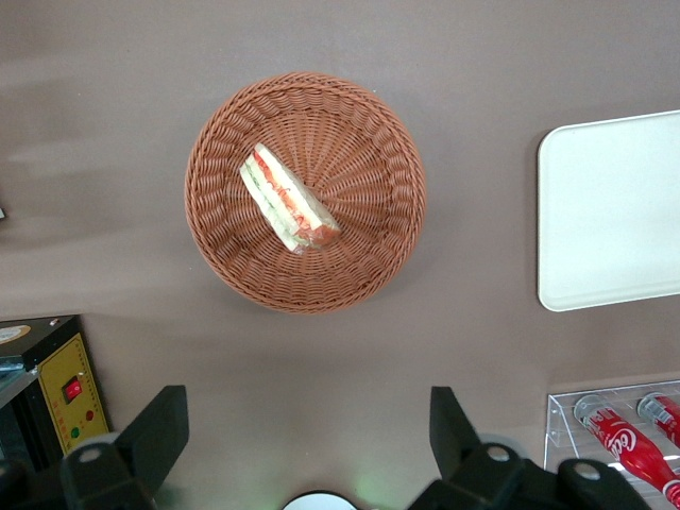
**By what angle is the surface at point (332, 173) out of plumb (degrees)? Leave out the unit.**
85

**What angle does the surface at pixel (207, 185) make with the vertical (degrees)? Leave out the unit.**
30

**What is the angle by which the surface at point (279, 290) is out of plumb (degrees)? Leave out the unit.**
35

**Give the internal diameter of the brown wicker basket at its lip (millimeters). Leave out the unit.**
273

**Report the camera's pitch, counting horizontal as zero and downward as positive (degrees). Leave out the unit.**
74

